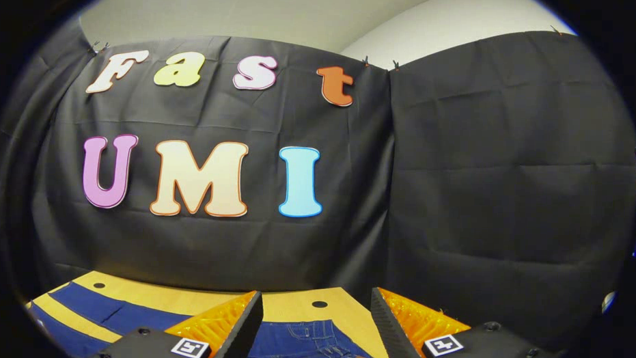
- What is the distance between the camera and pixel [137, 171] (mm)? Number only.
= 614
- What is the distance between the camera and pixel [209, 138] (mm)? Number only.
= 763
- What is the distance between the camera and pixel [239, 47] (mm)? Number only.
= 880
